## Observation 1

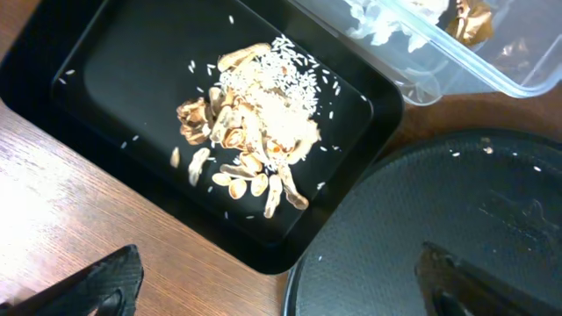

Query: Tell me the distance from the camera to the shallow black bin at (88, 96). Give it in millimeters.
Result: Looks like 252 mm.
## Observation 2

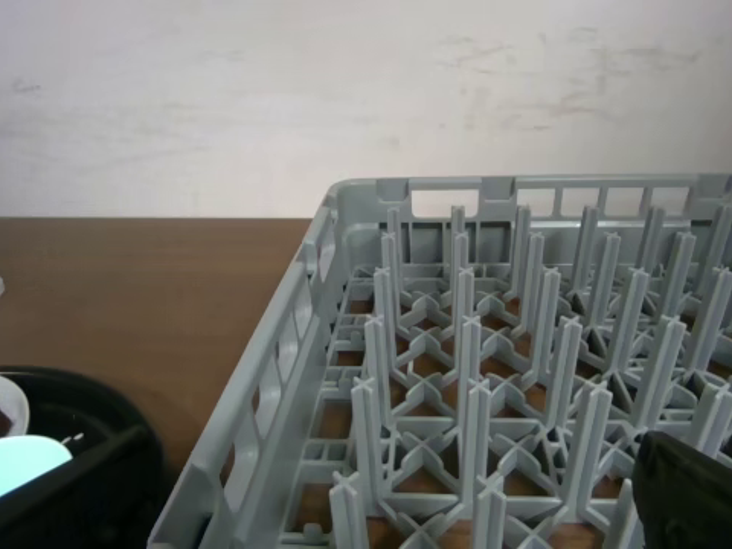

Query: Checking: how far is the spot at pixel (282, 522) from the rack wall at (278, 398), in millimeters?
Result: Estimated: 63 mm.
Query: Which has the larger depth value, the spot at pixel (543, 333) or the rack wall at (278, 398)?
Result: The spot at pixel (543, 333), by depth.
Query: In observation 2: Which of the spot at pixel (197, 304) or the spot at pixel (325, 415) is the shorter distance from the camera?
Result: The spot at pixel (325, 415) sits closer.
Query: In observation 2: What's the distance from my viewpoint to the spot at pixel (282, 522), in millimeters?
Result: I'd say 259 mm.
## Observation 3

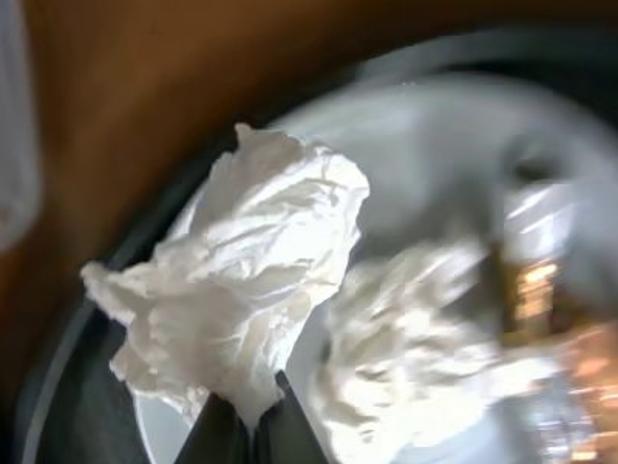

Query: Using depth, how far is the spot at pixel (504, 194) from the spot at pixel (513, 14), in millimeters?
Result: I get 64 mm.
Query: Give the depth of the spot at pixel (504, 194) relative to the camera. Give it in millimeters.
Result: Roughly 181 mm from the viewpoint.
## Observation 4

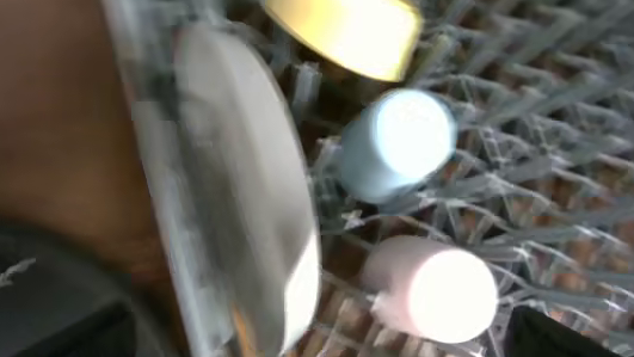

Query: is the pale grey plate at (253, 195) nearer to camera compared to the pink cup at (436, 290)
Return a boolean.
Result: true
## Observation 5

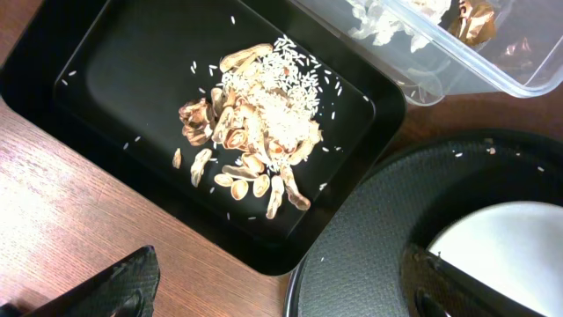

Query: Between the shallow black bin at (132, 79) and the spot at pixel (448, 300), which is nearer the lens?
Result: The spot at pixel (448, 300) is nearer.
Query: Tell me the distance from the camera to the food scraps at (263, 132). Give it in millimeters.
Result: Its depth is about 251 mm.
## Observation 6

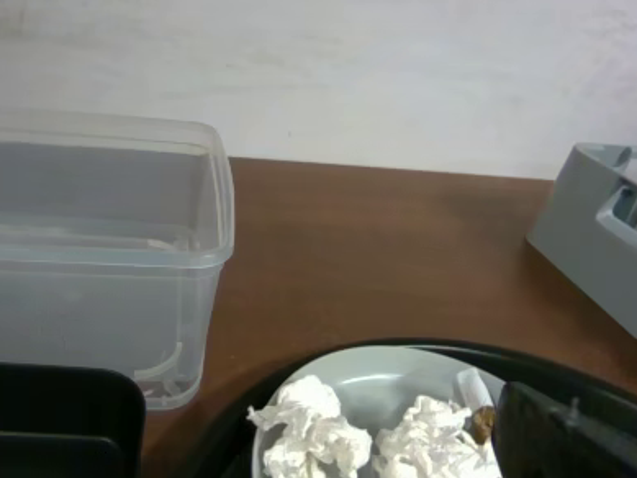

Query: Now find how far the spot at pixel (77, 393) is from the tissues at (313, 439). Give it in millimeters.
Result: About 123 mm apart.
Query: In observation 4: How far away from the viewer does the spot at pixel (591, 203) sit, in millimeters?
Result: 359 mm.
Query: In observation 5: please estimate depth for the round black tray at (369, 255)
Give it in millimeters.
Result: The depth is 279 mm.
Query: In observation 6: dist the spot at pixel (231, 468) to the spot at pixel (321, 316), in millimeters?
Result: Straight line: 151 mm.
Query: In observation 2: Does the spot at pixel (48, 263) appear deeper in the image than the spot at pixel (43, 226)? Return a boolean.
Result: false
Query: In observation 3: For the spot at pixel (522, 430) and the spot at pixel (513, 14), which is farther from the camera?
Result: I'd go with the spot at pixel (522, 430).
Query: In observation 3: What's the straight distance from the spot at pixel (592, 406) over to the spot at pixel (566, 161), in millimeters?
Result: They're about 84 mm apart.
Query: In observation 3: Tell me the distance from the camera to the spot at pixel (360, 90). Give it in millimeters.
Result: Depth: 155 mm.
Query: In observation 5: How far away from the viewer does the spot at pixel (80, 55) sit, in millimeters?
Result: That's 250 mm.
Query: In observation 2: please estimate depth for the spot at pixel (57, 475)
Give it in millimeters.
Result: Around 74 mm.
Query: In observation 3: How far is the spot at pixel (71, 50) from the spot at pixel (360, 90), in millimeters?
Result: Looks like 96 mm.
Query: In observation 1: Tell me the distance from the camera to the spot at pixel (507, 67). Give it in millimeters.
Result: 191 mm, roughly.
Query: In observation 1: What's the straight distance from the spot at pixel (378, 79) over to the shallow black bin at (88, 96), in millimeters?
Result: About 252 mm apart.
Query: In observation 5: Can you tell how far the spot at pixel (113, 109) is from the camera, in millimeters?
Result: I'd estimate 255 mm.
